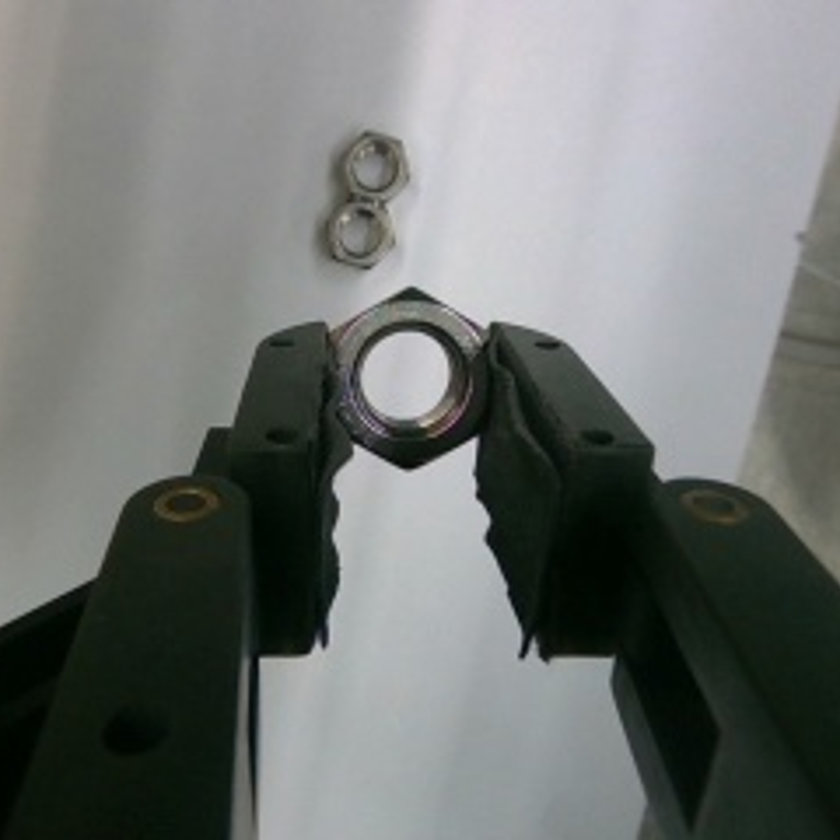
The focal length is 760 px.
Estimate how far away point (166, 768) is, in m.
0.049
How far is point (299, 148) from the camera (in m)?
0.248
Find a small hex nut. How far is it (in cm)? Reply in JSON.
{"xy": [376, 145], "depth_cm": 24.3}
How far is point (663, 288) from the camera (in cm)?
25.8
